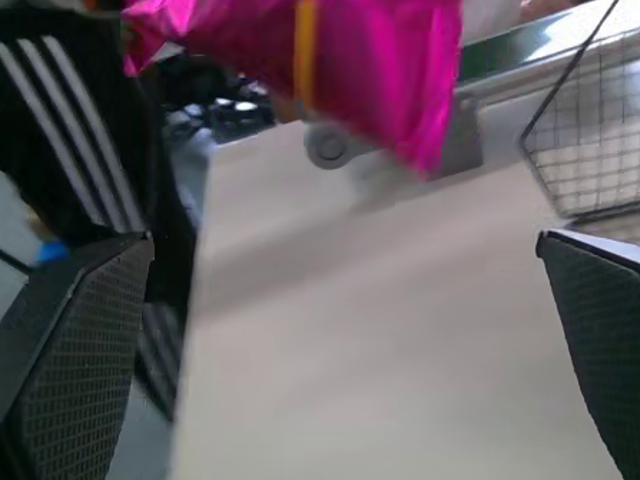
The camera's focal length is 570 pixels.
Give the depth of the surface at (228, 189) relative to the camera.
22.6 inches
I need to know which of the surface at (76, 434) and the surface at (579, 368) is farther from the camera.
the surface at (579, 368)
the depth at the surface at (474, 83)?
17.1 inches
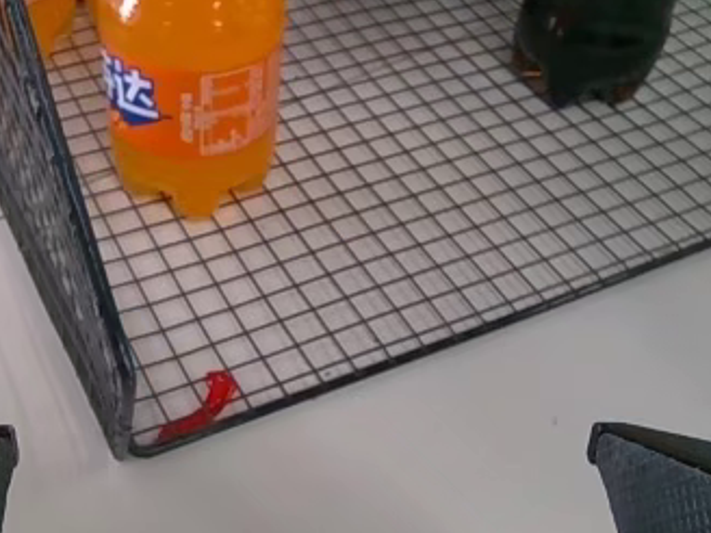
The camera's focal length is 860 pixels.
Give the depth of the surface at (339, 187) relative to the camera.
13.2 inches
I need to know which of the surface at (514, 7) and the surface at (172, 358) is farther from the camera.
the surface at (514, 7)
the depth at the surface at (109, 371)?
8.6 inches
